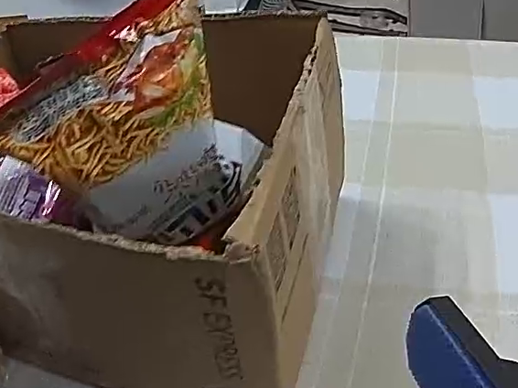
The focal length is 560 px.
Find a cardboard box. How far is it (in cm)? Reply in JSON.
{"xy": [199, 332], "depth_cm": 16.4}
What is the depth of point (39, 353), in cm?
22.2
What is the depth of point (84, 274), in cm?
16.8
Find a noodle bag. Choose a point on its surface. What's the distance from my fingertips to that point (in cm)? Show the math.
Where the fingertips would meet: at (182, 301), depth ≈ 12.9 cm
Noodle bag: at (113, 121), depth ≈ 16.3 cm
Forward = object depth - fingertip depth = 16.3 - 12.9 = 3.4 cm
Right of the fingertips ≈ -2.0 cm
Down from the fingertips ≈ -4.4 cm
Straight-line distance = √(forward² + right² + down²) = √(3.4² + (-2.0)² + (-4.4)²) = 5.9 cm
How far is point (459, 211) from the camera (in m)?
0.277
